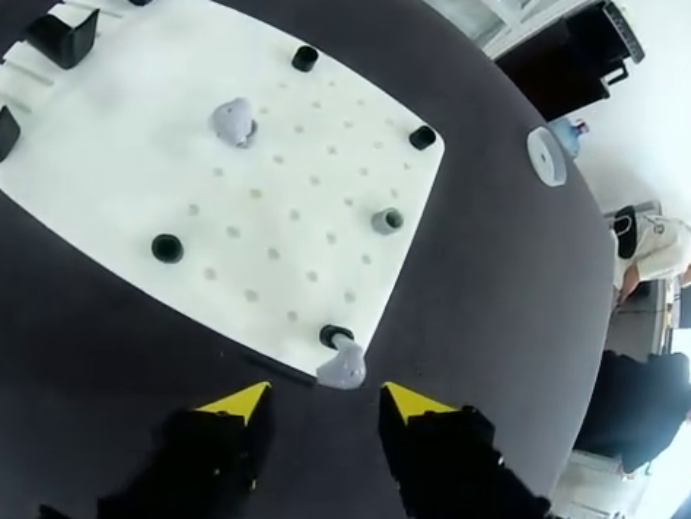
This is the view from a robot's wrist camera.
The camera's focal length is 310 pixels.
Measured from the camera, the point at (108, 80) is 10 centimetres away.
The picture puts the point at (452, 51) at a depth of 22 centimetres.
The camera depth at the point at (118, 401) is 10 centimetres.
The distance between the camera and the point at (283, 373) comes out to 13 centimetres.
